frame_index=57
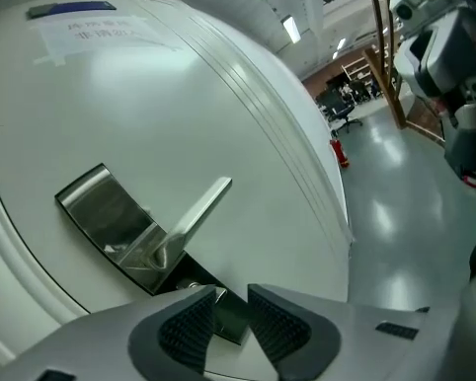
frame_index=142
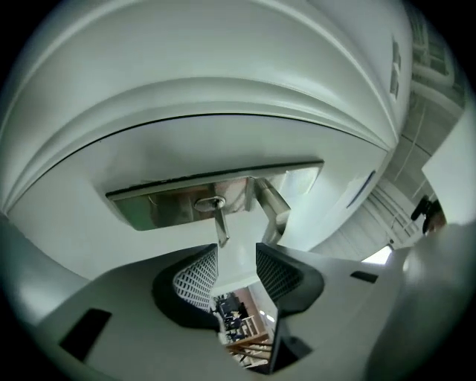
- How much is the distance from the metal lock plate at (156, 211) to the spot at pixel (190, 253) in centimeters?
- ~7.1 centimetres
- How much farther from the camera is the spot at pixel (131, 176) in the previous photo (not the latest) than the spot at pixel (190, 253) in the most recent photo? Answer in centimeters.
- 9.0 centimetres
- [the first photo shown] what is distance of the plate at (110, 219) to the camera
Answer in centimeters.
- ~13.0 centimetres
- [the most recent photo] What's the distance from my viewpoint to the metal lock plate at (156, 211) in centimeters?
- ~11.5 centimetres
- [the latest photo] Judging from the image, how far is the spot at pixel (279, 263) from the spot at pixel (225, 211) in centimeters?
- ~9.6 centimetres
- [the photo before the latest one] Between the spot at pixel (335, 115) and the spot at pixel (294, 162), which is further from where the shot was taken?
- The spot at pixel (335, 115)
